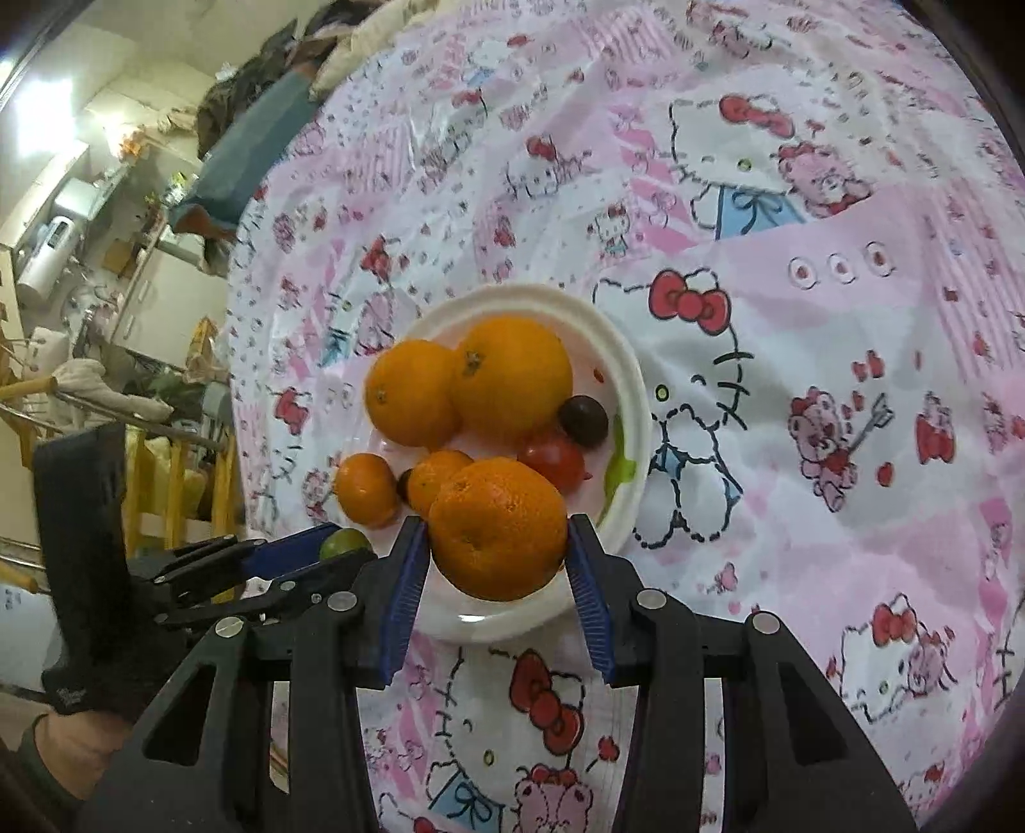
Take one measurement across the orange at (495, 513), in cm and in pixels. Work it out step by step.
True span ≈ 4.4 cm
Edges: (484, 458), (514, 600)
Span in pixels = √((514 - 484)² + (600 - 458)²) = 145 px
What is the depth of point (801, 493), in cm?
12.8
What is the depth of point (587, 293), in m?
0.201
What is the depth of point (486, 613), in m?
0.173
